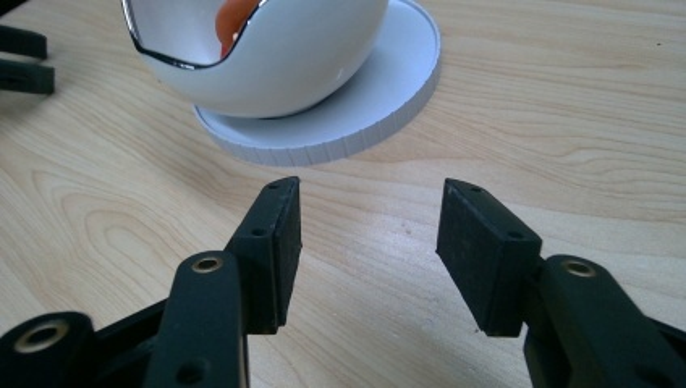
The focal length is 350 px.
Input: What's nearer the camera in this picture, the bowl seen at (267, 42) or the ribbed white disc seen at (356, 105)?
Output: The bowl
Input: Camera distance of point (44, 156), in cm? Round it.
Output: About 25 centimetres
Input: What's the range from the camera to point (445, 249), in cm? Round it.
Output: About 11 centimetres
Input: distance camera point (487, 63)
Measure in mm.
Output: About 217 millimetres
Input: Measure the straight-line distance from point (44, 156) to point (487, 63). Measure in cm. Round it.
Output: About 31 centimetres
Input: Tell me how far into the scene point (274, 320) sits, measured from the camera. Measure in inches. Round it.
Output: About 3 inches
